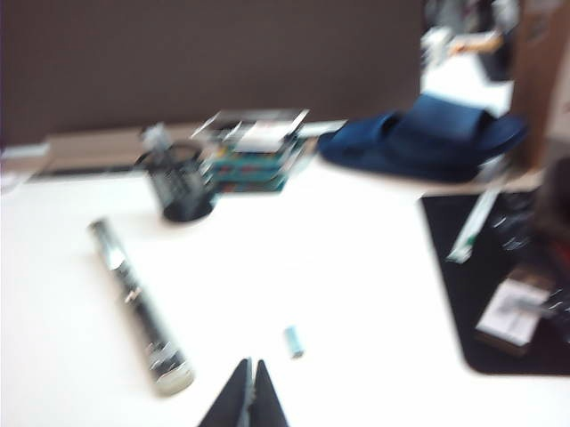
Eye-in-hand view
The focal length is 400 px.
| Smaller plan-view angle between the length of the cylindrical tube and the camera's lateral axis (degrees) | 58 |
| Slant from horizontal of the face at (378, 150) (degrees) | 78 |
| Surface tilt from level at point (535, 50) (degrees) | 88 |
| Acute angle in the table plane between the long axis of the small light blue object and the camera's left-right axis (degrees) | 75 |
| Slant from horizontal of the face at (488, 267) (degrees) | 1 |
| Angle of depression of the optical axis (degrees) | 33 |
